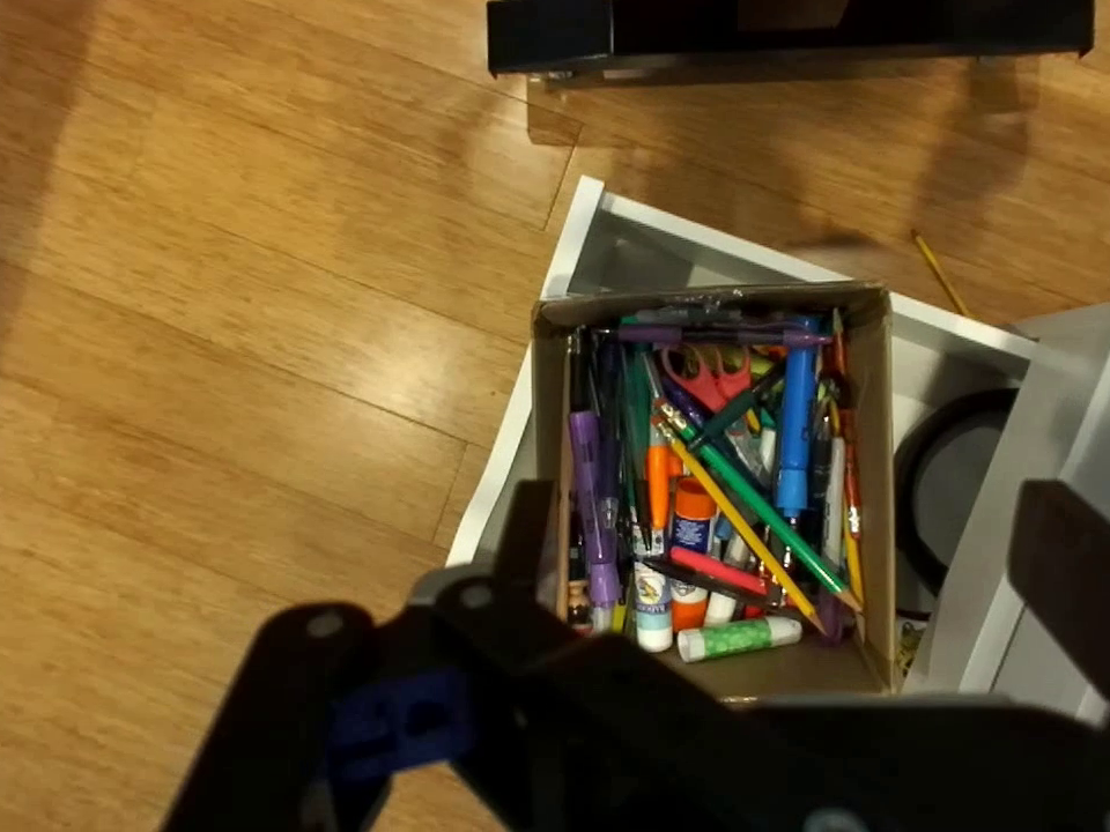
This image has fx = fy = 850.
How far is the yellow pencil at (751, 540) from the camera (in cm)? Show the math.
Real size ≈ 15.5 cm
Opposite edges: (661, 426), (824, 632)
Size in the image = √((824 − 661)² + (632 − 426)²) = 263 px
Distance = focal length × real size ÷ size in the image = 850 × 15.5 ÷ 263 = 50.1 cm
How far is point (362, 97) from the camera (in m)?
1.037
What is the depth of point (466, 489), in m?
1.049
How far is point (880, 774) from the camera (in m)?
0.086
